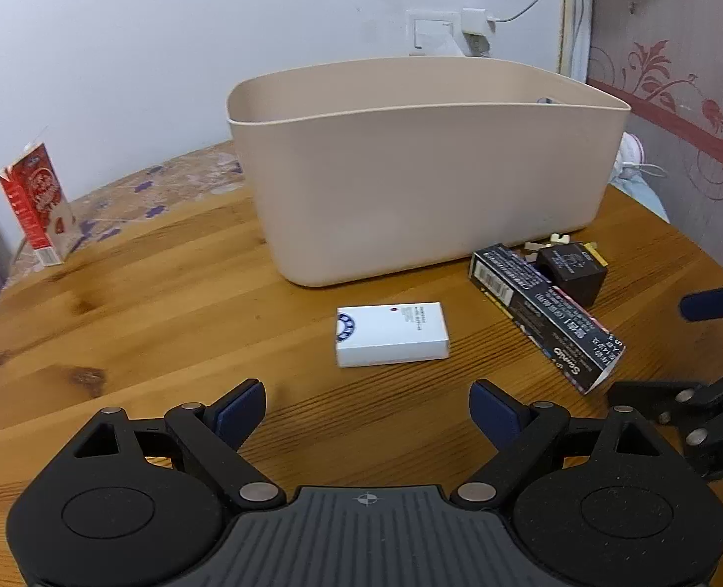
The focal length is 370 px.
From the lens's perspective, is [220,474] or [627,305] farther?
[627,305]

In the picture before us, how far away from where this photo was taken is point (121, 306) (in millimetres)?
251

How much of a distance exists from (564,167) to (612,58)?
641 millimetres

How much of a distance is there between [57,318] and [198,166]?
287 mm

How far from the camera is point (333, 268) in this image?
23.0cm

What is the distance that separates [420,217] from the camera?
214 mm

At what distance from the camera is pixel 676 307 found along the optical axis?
0.208m

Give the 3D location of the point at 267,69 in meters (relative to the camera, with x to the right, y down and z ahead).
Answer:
(-0.144, -0.343, 0.476)

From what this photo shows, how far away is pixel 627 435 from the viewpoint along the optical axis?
0.075m

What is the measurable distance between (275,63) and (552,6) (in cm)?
60.5

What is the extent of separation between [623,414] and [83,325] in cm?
34.0

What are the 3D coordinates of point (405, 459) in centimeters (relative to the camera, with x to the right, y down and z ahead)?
(2.0, 7.8, 15.9)

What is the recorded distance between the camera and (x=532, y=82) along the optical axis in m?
0.312

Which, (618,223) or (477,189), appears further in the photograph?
(618,223)

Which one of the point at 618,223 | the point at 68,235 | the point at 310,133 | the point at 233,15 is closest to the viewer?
the point at 310,133

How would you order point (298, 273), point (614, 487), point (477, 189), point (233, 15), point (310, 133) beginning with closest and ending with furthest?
point (614, 487), point (310, 133), point (477, 189), point (298, 273), point (233, 15)

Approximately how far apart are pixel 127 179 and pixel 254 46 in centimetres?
27.8

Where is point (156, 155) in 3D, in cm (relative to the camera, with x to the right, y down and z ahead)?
(-32.4, -21.8, 48.8)

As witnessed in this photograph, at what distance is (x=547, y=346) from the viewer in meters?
0.193

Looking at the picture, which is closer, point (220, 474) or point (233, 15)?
point (220, 474)

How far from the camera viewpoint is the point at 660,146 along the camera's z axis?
0.506 meters

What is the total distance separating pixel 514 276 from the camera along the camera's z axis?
0.692 feet

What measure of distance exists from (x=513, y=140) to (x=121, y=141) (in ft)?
1.801
